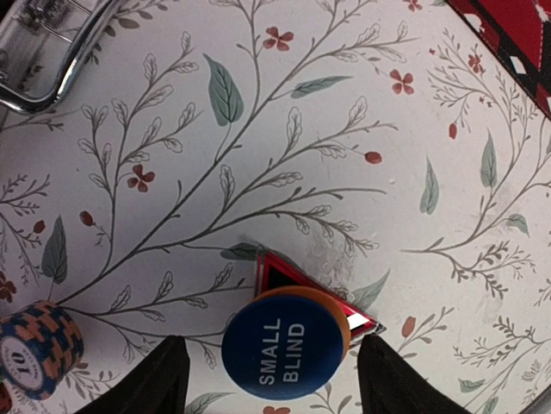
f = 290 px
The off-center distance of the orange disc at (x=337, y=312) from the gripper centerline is 0.026 m to the right.
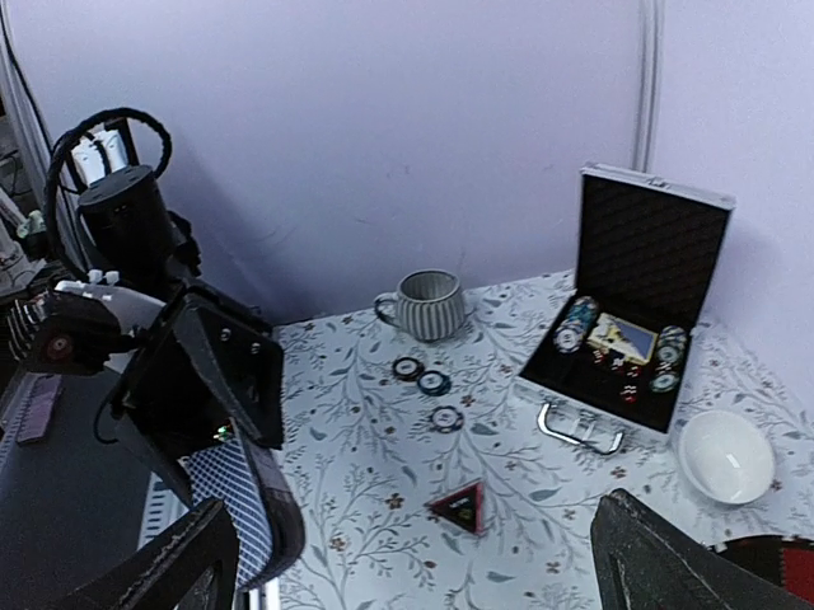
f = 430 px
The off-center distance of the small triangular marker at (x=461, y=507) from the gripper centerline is 0.053 m to the right.
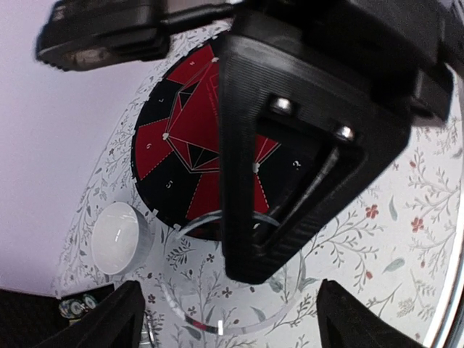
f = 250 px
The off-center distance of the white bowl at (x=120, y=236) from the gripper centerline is 0.187 m to the left.
